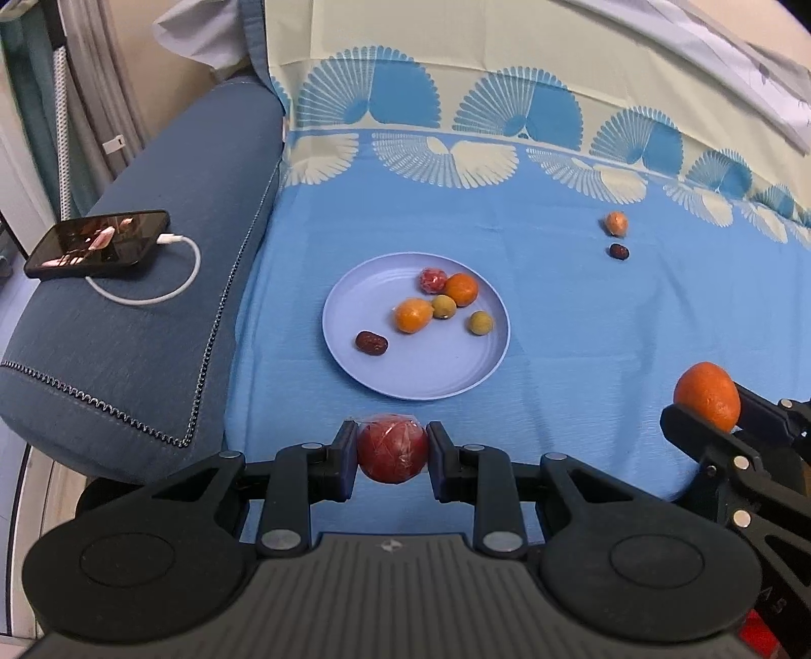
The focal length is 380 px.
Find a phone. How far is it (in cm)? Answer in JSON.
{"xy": [100, 246], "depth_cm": 25.1}
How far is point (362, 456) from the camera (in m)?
0.131
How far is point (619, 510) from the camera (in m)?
0.062
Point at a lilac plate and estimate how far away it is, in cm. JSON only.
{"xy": [435, 362], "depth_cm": 38.7}
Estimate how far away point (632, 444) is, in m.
0.327
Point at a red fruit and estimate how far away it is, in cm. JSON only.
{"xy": [393, 444], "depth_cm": 12.8}
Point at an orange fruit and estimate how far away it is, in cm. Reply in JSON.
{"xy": [460, 287], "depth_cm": 41.4}
